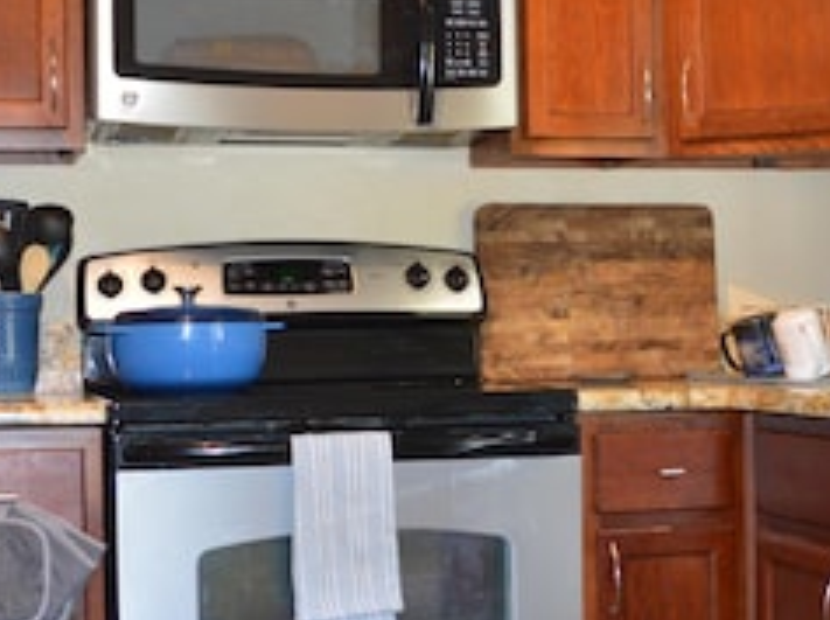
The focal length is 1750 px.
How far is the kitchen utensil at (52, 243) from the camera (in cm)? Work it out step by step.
Edge pixels: (52, 203), (39, 290)
True span ≈ 16.2 cm
Span in pixels = √((52 - 39)² + (290 - 203)²) = 88 px
Depth = focal length × true span / span in pixels = 1750 × 16.2 / 88 = 322.2 cm
